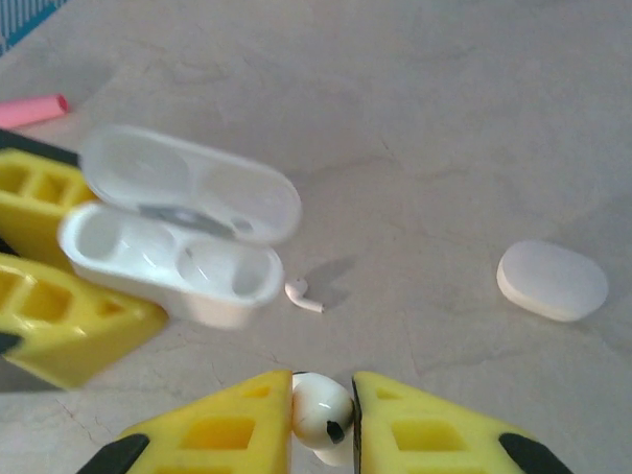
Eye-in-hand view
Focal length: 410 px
Between the spot at pixel 65,378 and the spot at pixel 322,29, how much farther out is the latter? -> 319 mm
Answer this for the image: the spot at pixel 600,193 closer to the camera than the spot at pixel 377,123? True or false? -> true
What's the range from the camera to the spot at pixel 373,426? -> 66 mm
How far back from the lens is the spot at pixel 287,223? -> 117 mm
Based on this photo, what's the distance between the spot at pixel 377,123 and the spot at pixel 373,426? -> 322 mm
Compute the depth of the spot at pixel 600,5 in camera coordinates. -> 377 mm
what is distance between the spot at pixel 600,5 and the spot at pixel 65,378 -> 496 mm
Distance between the spot at pixel 322,29 and the spot at pixel 600,193 please -> 307 mm
